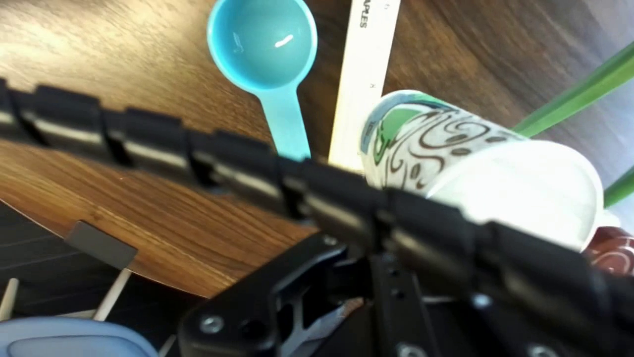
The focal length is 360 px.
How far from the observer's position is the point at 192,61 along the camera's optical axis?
9.52 inches

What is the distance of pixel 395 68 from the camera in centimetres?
25.6

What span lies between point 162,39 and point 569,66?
289 mm

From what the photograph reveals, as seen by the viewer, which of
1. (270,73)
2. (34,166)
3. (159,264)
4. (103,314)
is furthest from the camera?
(103,314)

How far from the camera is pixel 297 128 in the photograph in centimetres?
25.0

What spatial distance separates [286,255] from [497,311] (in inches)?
2.33

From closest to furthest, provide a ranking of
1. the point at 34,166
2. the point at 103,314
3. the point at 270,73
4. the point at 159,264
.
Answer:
1. the point at 270,73
2. the point at 34,166
3. the point at 159,264
4. the point at 103,314

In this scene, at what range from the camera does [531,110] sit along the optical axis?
28.3cm

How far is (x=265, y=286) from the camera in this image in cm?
9.8

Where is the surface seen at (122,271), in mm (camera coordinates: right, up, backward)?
(-761, -354, -1407)

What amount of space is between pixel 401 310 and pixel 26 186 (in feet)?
0.993

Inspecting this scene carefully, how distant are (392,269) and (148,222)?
251 millimetres

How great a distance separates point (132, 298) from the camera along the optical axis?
153.4cm

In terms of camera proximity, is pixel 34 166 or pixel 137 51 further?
pixel 34 166

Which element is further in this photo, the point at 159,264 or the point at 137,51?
the point at 159,264

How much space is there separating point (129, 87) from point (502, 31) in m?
0.259

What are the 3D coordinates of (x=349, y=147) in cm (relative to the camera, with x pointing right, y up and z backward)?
(2.3, 2.5, -27.6)

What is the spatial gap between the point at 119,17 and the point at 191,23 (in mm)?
43

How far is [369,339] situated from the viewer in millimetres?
81

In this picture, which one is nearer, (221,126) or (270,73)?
(270,73)

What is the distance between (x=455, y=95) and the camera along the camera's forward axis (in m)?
0.271

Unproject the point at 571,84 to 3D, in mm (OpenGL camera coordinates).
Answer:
(192, 73, -277)

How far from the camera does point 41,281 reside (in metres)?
1.464
